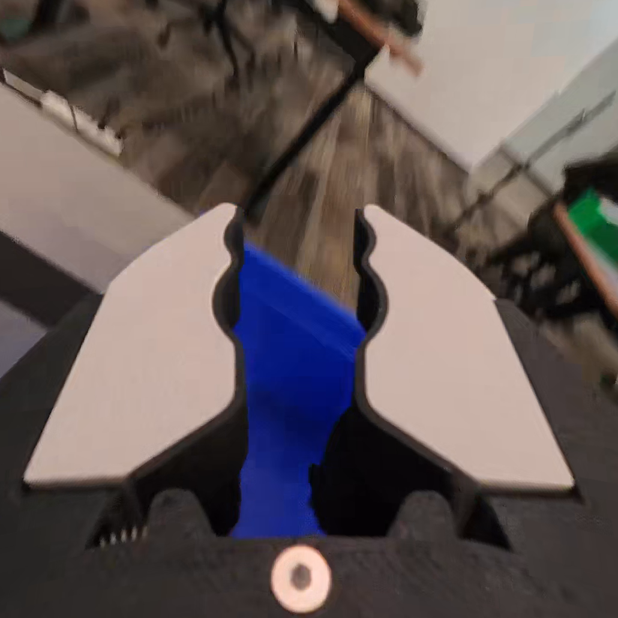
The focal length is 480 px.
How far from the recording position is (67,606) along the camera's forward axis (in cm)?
5.1

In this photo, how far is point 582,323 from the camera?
4.046 m

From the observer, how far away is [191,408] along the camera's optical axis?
74 mm

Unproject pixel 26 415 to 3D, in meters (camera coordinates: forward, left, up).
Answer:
(0.072, 0.041, -0.015)

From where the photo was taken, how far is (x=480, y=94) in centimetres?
408.3

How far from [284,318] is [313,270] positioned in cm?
158.9

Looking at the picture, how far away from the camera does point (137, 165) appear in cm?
159.7

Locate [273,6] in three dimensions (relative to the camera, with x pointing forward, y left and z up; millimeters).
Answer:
(3819, 305, 2625)

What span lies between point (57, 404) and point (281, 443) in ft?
1.077

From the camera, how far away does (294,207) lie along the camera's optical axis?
2138 mm

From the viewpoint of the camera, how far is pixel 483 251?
342.6 cm

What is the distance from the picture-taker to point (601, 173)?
103.26 inches

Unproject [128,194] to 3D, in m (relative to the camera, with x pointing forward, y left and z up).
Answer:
(0.433, 0.167, 0.109)

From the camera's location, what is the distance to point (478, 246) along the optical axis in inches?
137.61

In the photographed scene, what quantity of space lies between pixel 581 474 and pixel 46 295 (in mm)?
340
